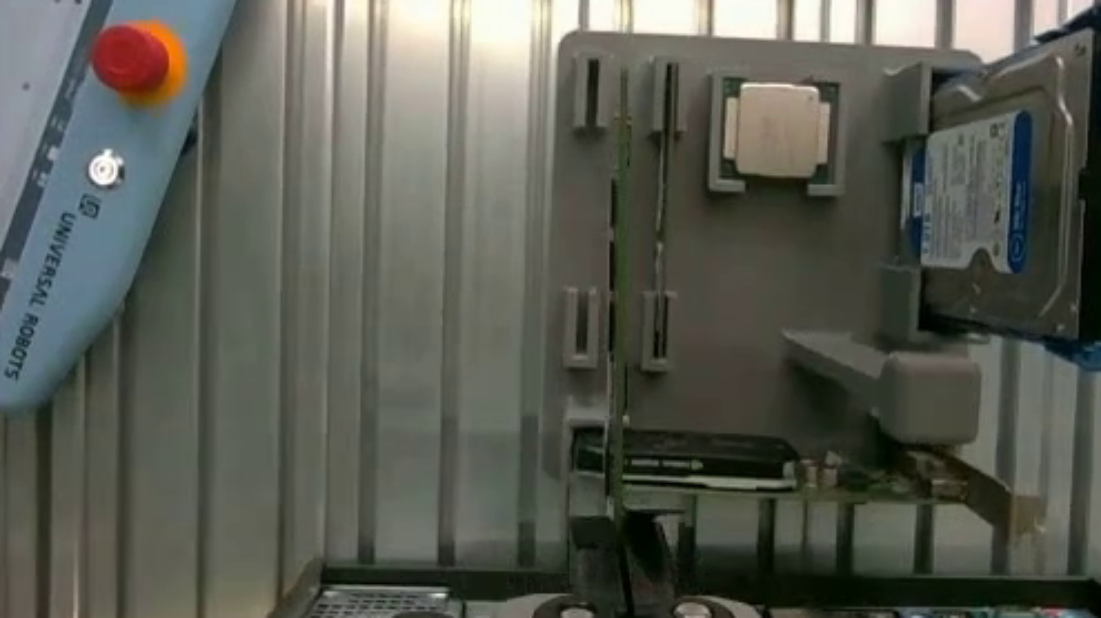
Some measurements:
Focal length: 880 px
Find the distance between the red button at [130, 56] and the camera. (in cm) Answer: Somewhere near 36.4 centimeters.
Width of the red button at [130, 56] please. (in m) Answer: I'd put it at 0.030 meters.
